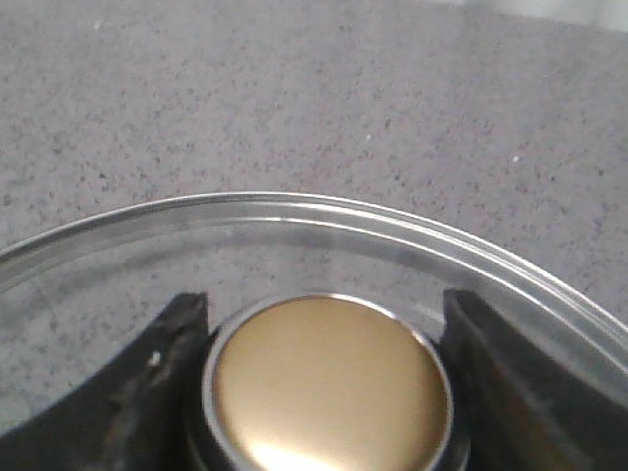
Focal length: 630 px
**Tell me: pixel (428, 64) or pixel (263, 203), which is nearer the camera?**
pixel (263, 203)

**Could you check if pixel (259, 164) is closer to the camera than 10 centimeters? Yes or no?**
no

**Check which of pixel (254, 73) and pixel (500, 190) is farther from the camera.**
pixel (254, 73)

**What's the 3D distance pixel (259, 164) to pixel (428, 64) (centimetres)? A rough figure will do. Number only.**
16

**Tell me if pixel (467, 165) is beyond 60 centimeters from the camera. Yes or no?**
no

